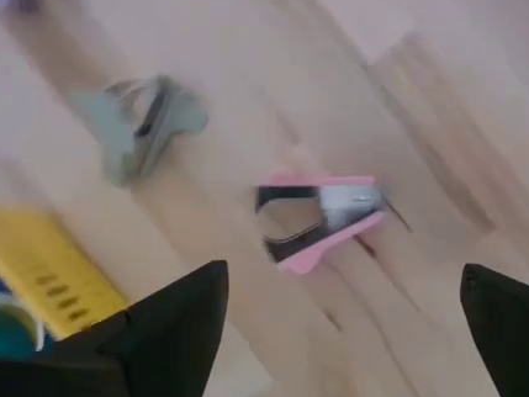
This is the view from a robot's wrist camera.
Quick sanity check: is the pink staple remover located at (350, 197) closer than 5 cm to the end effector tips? no
